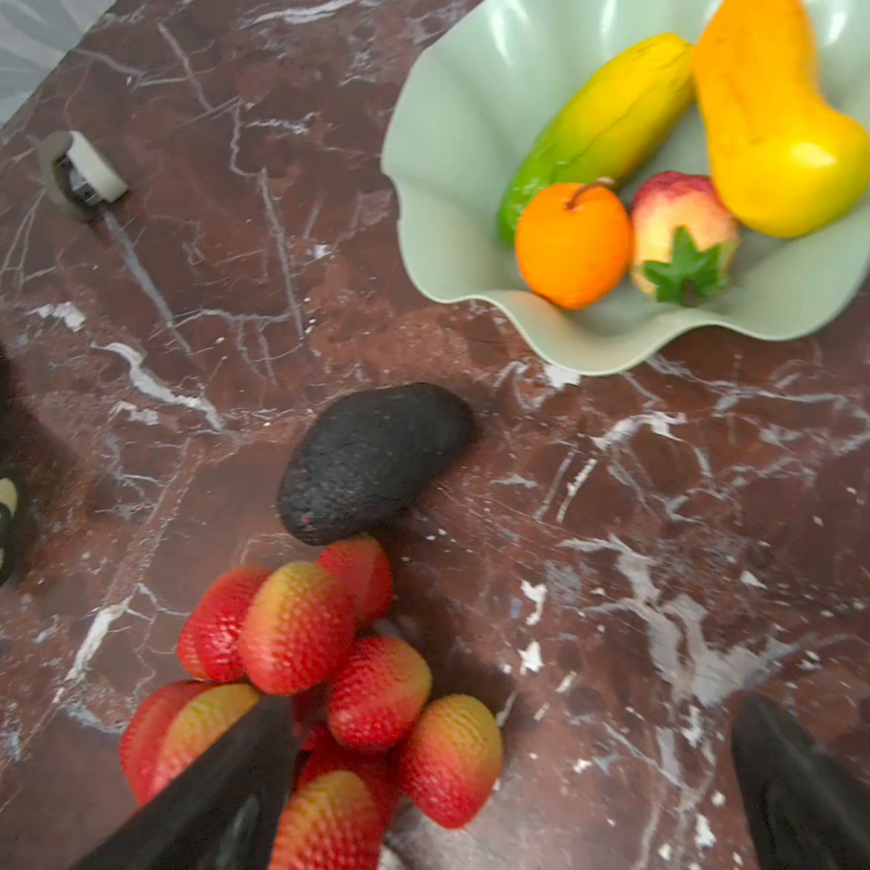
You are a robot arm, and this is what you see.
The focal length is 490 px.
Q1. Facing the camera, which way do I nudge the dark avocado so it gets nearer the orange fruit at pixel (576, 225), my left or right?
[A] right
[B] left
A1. B

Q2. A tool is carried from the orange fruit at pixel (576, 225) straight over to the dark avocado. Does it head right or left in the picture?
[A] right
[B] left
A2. B

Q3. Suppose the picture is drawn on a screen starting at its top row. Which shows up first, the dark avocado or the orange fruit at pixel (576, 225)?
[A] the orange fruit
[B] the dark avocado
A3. A

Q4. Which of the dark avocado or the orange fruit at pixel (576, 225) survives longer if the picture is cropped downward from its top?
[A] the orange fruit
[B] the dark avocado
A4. B

